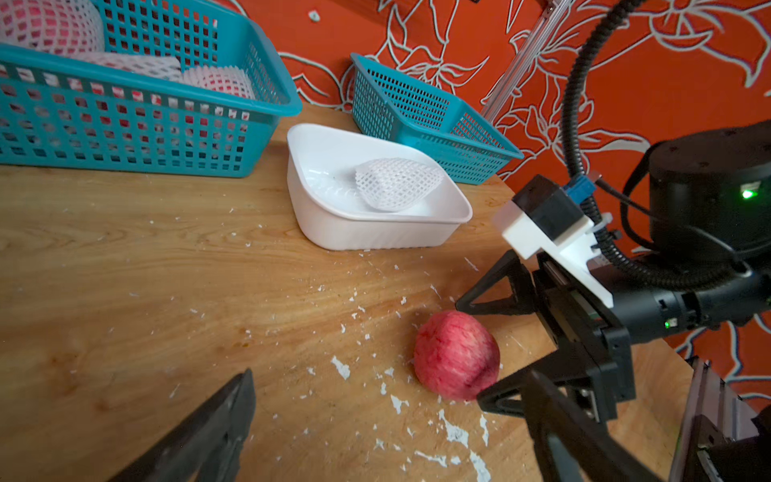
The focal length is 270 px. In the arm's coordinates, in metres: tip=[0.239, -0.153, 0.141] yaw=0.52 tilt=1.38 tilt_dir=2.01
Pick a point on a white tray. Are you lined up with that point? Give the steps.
White tray: pixel (338, 221)
Going straight down, the gripper lands at: (305, 475)
Error right in the image ≈ -0.021 m (as if seen from straight overhead; perspective puts the point's pixel right of the landing spot)
Error up in the image ≈ 0.172 m
Image right, in the arm's axes = (cos(yaw), sin(yaw)) = (cos(0.52), sin(0.52)) = (0.868, 0.497)
Image up, in the arm's axes = (-sin(yaw), cos(yaw)) = (-0.497, 0.868)
Move = error right × image right + error up × image up = -0.021 × (0.868, 0.497) + 0.172 × (-0.497, 0.868) = (-0.104, 0.139) m
New position = tip + move = (0.239, -0.153) + (-0.104, 0.139) = (0.135, -0.014) m
Distance to move = √((-0.104)² + 0.139²) = 0.174 m
Lined up (within 0.02 m)? 0.174 ≥ 0.02, so no
